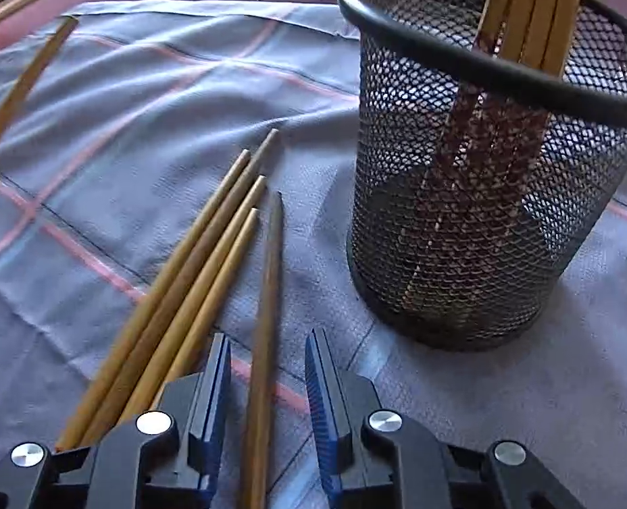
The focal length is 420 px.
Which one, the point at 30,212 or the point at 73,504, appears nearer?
the point at 73,504

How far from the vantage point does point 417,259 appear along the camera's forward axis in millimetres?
111

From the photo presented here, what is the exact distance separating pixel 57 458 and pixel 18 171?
18.9cm

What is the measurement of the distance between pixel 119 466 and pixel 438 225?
0.285 feet

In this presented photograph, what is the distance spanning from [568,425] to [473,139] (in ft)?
0.33

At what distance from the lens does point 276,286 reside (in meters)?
0.14

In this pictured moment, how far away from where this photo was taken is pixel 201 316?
5.25 inches

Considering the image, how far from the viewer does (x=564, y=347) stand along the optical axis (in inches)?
4.95

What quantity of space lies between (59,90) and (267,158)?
0.18m

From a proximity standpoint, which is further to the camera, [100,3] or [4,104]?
[100,3]

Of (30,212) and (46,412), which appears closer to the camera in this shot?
(46,412)

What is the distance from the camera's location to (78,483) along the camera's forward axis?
6.1 cm

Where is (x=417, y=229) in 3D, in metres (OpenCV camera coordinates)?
(0.027, -0.006, 0.104)

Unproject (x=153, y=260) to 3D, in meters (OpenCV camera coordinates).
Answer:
(-0.062, 0.003, 0.153)

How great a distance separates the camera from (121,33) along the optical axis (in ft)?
0.93

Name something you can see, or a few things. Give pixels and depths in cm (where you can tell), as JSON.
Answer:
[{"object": "black mesh holder", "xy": [498, 181]}, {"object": "single chopstick", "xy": [261, 383], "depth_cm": 12.1}]

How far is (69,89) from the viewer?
23.6cm

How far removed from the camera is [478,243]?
3.74 inches
